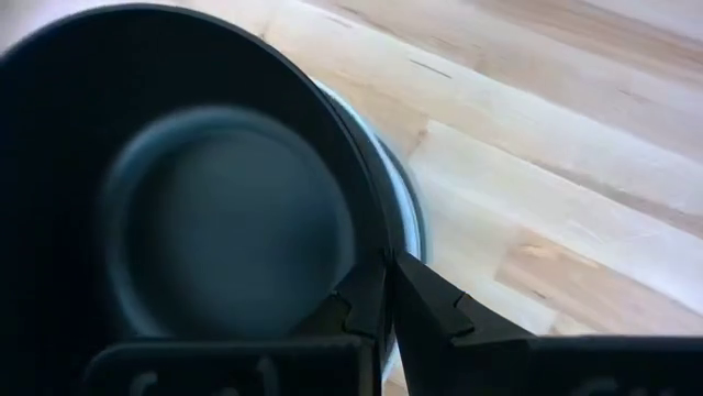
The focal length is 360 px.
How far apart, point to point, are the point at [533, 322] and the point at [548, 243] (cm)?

5.4

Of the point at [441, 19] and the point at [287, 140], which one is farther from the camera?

point at [441, 19]

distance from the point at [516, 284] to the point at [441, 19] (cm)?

19.7

